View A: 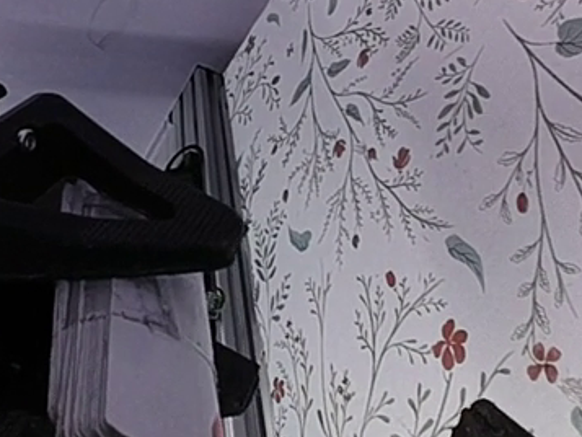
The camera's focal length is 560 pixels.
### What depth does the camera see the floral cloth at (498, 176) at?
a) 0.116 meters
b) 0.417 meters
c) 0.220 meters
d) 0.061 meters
c)

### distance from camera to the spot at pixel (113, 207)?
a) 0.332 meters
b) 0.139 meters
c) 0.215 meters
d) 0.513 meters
b)

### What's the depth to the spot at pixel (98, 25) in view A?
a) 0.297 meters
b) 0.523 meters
b)

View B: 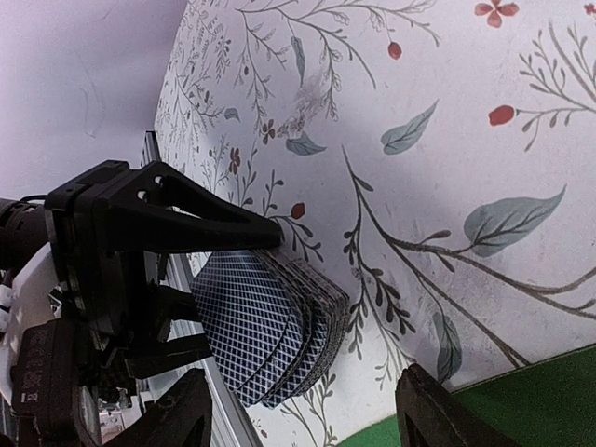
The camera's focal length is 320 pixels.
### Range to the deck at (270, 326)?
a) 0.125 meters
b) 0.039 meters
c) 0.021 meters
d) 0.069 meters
a)

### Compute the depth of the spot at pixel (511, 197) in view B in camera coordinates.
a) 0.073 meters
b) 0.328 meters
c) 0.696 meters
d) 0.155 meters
a)

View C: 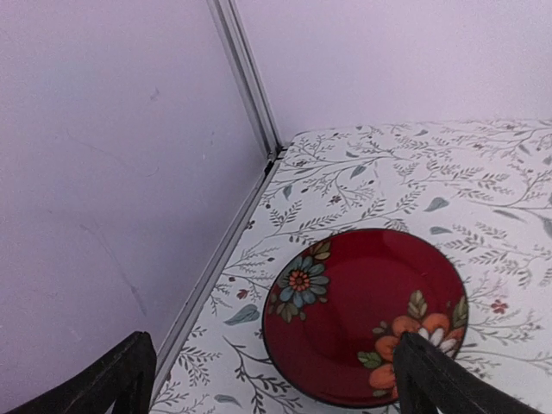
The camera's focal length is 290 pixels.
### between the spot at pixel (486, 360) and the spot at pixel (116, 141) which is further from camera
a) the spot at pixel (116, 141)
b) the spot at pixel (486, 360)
a)

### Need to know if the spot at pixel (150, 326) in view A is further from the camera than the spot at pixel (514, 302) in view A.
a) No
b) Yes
a)

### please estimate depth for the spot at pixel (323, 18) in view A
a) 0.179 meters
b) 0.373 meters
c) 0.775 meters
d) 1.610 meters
b)

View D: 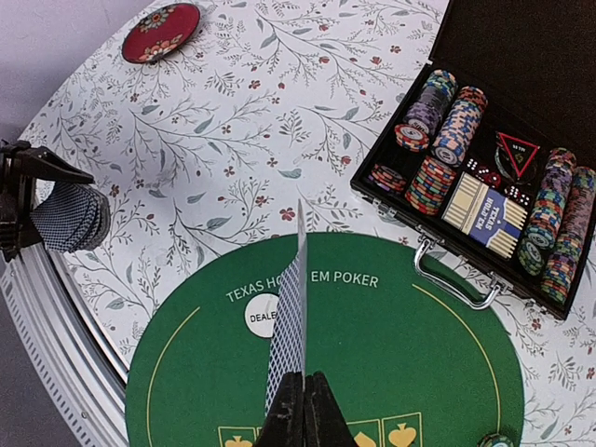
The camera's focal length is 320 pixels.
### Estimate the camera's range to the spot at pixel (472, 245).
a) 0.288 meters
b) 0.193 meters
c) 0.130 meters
a)

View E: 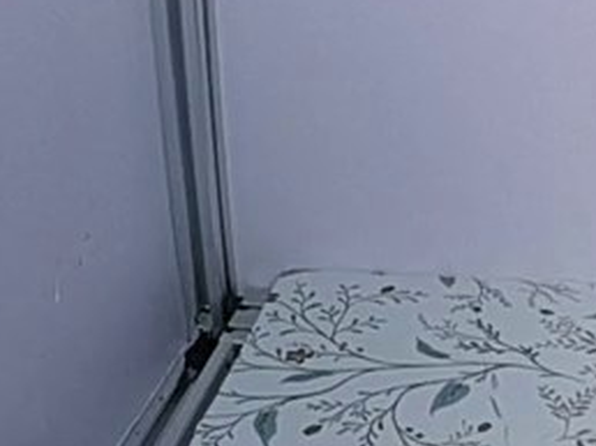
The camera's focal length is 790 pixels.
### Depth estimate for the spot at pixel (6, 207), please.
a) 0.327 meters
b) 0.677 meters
a)

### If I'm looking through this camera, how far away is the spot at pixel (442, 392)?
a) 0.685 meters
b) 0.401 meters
b)

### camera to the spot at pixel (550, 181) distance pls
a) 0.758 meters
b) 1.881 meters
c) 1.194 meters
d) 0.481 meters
d)

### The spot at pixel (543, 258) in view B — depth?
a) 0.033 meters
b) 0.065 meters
b)

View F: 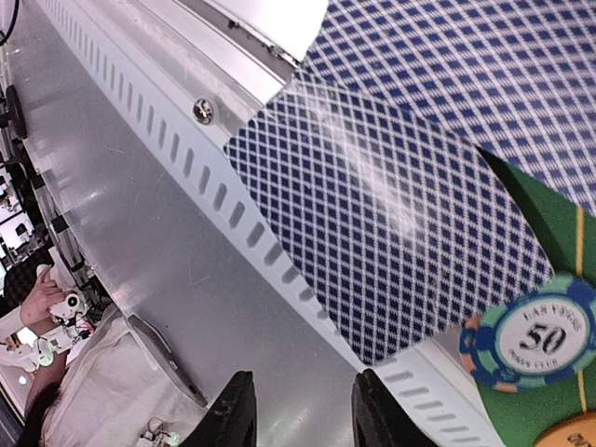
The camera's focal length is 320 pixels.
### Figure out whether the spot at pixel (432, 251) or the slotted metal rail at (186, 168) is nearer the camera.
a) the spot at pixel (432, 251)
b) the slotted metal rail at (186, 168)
a)

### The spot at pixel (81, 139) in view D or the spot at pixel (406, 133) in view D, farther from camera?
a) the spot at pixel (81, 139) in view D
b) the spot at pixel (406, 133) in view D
a)

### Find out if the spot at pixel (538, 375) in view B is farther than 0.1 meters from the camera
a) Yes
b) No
b)

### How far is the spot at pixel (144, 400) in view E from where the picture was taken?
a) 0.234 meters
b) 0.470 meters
b)

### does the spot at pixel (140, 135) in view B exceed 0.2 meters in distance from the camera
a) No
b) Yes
b)

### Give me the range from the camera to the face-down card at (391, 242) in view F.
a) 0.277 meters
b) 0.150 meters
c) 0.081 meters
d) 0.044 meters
c)

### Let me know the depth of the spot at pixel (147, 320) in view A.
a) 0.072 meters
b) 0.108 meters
b)

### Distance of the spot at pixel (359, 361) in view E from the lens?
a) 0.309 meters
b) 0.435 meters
b)

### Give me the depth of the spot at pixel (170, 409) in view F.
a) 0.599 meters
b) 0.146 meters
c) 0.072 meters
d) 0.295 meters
a)

